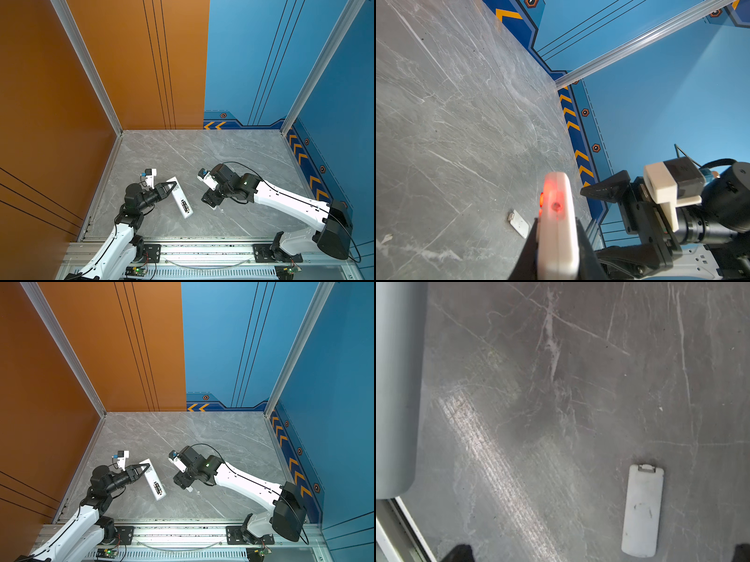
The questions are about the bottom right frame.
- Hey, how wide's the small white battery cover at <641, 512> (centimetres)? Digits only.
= 2.5
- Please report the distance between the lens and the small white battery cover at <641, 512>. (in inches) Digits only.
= 8.9
